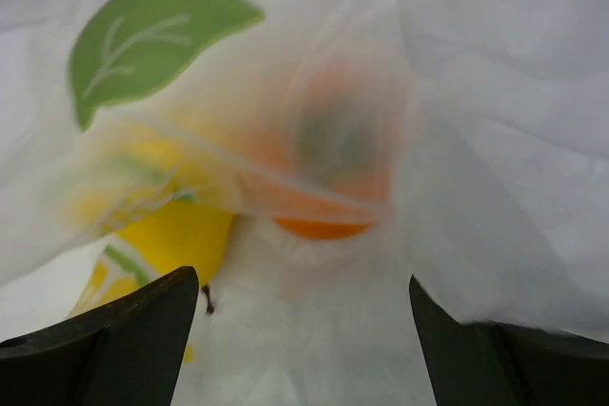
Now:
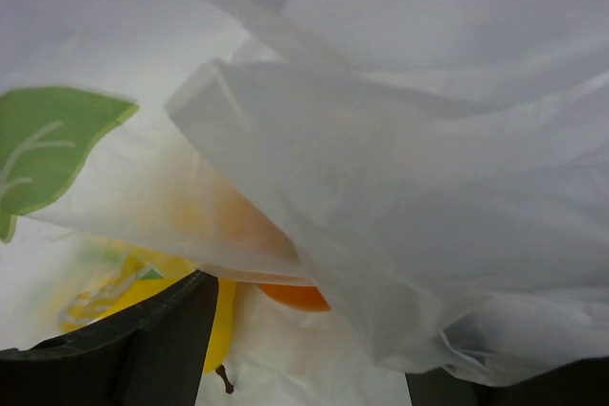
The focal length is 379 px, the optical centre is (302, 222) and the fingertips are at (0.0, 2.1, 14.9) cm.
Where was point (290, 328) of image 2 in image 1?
[277, 258]
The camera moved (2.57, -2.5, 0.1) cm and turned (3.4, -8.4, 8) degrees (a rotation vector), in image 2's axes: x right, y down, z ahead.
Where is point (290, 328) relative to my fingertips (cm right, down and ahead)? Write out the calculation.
Match in image 1: (277, 258)
Lens distortion: small
Corrected for the turn = (277, 258) rotated by (-3.4, 8.4, -8) degrees = (339, 280)
Shift in x = 339 - 290 = 49 px
Pixels from centre = 339 - 302 = 37 px
Depth = (focal length * move right - pixels from centre * move ahead) / shift = (379 * 2.57 - 37 * 0.1) / 49 = (974.03 - 3.7) / 49 = 970.33 / 49 = 19.8 cm
Right of the camera = (x - centre x) * depth / focal length = (290 - 302) * 19.8 / 379 = -0.6 cm
Down from the camera = (y - centre y) * depth / focal length = (328 - 222) * 19.8 / 379 = 5.5 cm
Offset = (right, down, depth) - fingertips = (-0.6, 5.5, 19.8) - (0.0, 2.1, 14.9) = (-0.6, 3.4, 4.9) cm
Between the fingers? no
